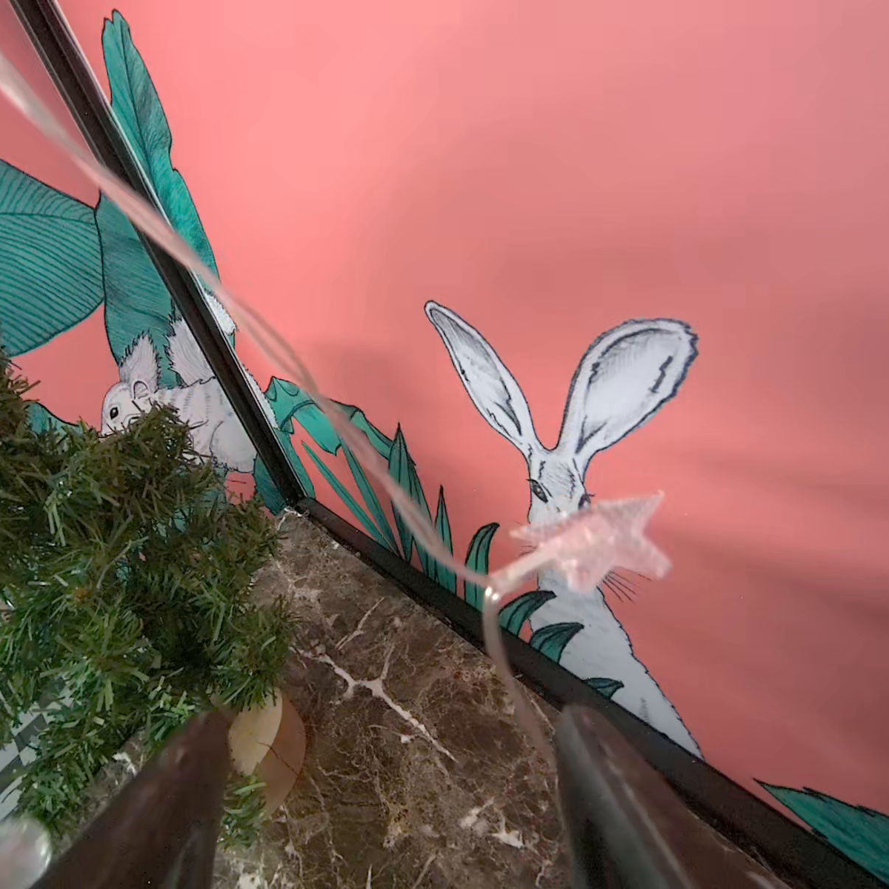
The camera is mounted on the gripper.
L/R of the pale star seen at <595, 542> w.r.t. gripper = right
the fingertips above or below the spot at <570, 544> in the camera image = below
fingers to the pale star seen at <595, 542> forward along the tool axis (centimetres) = 18.3
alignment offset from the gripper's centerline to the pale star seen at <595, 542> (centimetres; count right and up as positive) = 12.5, -8.8
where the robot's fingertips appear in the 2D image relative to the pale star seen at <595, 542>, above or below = below
